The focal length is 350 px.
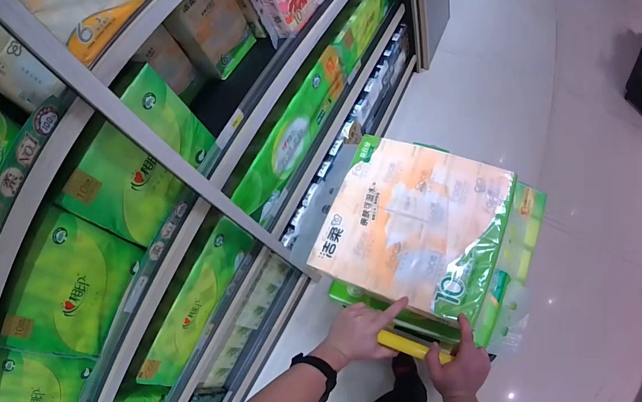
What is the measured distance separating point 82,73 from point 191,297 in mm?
643

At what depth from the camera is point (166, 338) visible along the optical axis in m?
0.80

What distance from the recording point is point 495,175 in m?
0.56

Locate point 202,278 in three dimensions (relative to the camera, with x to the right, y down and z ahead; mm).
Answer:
(-310, 202, 862)

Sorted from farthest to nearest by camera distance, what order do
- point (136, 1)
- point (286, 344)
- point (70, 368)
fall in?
point (286, 344) → point (70, 368) → point (136, 1)

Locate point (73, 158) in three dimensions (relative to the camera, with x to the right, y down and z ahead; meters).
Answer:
(-0.374, -0.068, 0.431)

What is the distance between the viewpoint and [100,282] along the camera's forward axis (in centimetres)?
55.4

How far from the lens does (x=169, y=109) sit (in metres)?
0.59

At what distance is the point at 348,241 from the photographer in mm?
598

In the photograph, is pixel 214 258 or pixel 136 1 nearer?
pixel 136 1

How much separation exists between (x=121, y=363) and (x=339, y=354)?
0.50m

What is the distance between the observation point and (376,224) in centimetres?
59.0

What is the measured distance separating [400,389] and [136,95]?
47.20 inches

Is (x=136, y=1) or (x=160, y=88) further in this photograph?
(x=160, y=88)

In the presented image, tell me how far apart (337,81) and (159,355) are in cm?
100.6

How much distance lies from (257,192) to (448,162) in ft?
1.77

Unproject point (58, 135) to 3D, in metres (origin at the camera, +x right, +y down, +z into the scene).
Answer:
(-0.370, -0.098, 0.387)

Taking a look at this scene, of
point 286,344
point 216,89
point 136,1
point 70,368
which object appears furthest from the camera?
point 286,344

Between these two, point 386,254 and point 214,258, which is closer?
point 386,254

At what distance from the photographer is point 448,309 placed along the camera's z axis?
500mm

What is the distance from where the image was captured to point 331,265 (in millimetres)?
591

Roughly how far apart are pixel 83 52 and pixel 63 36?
0.153ft

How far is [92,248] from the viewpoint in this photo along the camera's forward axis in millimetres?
524
